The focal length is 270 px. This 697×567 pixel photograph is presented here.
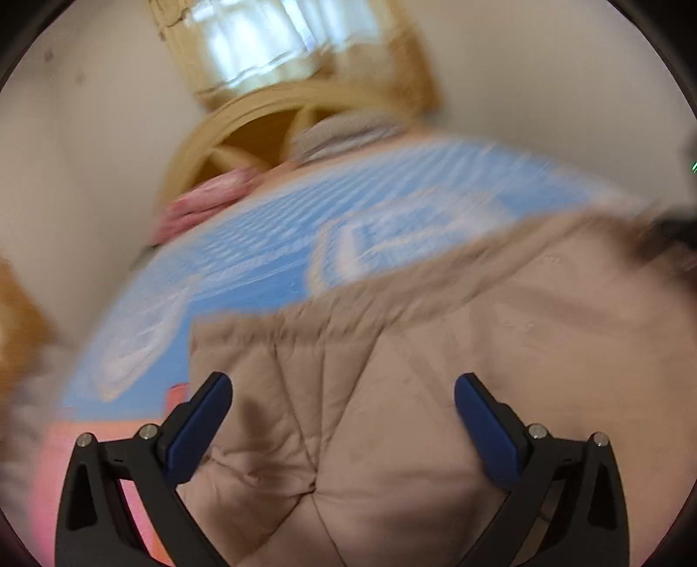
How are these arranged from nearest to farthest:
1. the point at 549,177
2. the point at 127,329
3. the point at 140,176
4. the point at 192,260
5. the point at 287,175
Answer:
the point at 549,177 → the point at 127,329 → the point at 192,260 → the point at 287,175 → the point at 140,176

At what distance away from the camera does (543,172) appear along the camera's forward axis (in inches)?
17.58

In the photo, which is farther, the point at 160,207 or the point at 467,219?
the point at 160,207

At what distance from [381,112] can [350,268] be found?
1.266m

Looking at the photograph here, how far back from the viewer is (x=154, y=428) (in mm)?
62

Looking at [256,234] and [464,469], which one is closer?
[464,469]

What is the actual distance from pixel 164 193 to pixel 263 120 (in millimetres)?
819

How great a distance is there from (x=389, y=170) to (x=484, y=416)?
29.94 inches

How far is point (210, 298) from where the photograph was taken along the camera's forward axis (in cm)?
46.2

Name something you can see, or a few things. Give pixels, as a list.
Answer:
- tan quilted jacket (392, 415)

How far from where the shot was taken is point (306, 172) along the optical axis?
1.041m

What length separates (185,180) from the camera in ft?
4.602

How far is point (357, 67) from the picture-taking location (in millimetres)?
1175

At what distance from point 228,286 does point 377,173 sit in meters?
0.526

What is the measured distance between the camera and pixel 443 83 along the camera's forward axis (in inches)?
49.28

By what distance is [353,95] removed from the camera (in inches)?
49.43

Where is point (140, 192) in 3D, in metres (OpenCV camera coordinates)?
(-1.438, -0.747, 1.403)

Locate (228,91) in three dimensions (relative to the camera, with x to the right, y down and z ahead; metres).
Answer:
(-0.699, -1.273, 1.179)
